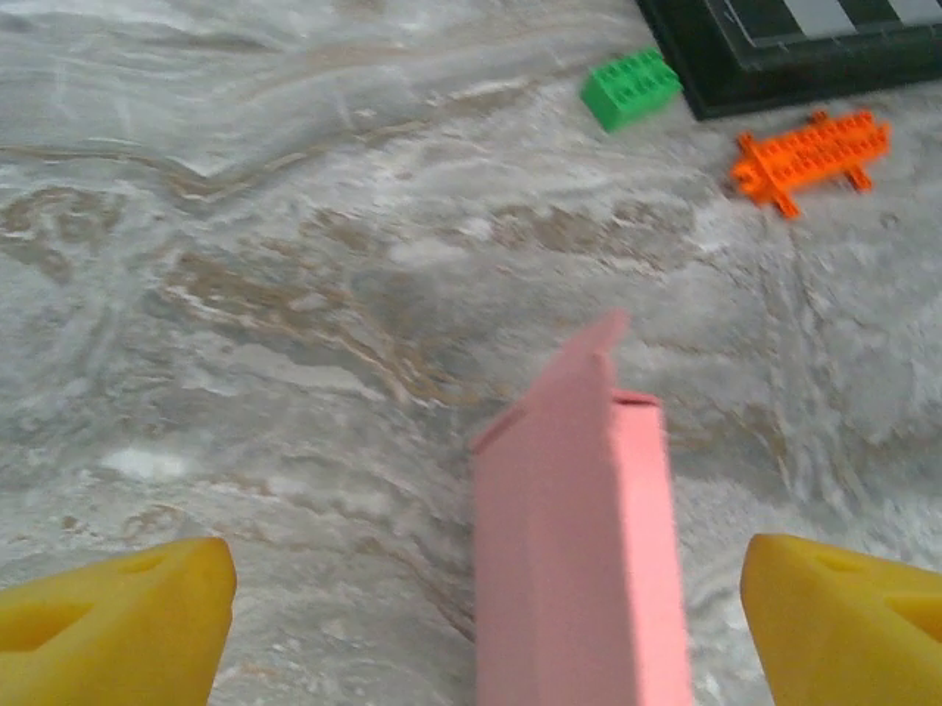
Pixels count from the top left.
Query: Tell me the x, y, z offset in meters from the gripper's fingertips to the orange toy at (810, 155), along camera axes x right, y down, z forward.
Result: (0.195, -0.152, 0.245)
